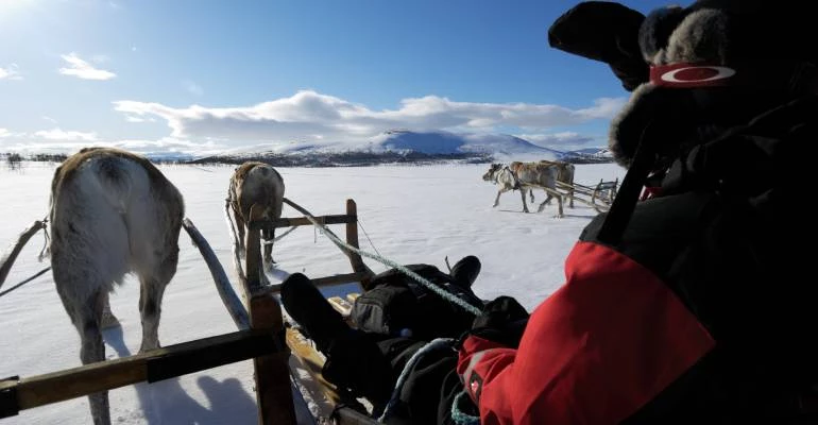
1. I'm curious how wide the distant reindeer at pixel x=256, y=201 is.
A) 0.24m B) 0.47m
B) 0.47m
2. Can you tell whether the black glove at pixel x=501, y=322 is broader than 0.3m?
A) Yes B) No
B) No
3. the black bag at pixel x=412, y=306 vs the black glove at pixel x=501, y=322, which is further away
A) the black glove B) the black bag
B) the black bag
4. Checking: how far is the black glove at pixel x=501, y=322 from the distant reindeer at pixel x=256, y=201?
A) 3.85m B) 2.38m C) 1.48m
A) 3.85m
